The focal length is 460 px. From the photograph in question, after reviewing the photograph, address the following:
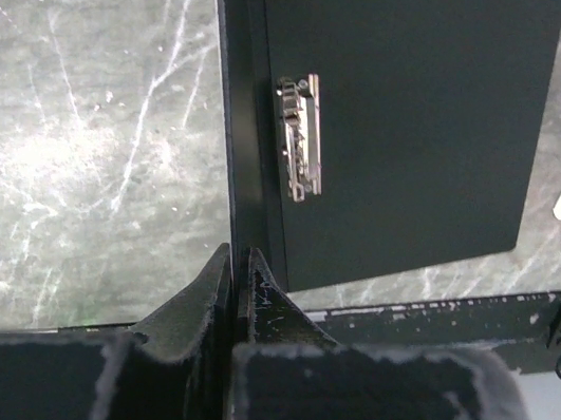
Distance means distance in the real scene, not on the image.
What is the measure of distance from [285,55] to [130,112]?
119 millimetres

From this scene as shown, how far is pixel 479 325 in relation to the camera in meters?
0.513

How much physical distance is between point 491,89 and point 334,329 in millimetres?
268

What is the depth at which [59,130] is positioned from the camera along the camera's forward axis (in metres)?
0.319

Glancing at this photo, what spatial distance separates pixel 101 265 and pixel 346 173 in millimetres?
220

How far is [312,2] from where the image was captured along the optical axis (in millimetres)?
313

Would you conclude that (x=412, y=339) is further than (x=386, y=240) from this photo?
Yes

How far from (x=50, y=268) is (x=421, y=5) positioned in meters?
0.356

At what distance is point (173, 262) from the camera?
39.4cm

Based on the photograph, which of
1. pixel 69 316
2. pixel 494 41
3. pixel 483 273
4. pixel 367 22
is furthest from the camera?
pixel 483 273

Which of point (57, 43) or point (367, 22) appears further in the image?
point (367, 22)

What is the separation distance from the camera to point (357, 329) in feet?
1.572

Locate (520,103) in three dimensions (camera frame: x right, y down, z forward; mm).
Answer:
(200, -89, 385)

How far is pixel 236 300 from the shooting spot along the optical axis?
0.102 meters

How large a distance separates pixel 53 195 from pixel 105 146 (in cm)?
5.8

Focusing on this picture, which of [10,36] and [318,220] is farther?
[318,220]

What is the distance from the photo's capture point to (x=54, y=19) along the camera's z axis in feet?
0.935

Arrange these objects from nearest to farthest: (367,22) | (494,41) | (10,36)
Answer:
(10,36) < (367,22) < (494,41)

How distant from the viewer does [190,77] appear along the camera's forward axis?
0.321 m

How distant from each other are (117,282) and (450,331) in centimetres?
35.5

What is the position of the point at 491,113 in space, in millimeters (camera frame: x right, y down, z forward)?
(175, -80, 383)

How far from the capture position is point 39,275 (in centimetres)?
37.3

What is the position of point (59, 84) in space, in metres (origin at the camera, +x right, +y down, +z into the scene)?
(-0.152, -0.086, 0.305)
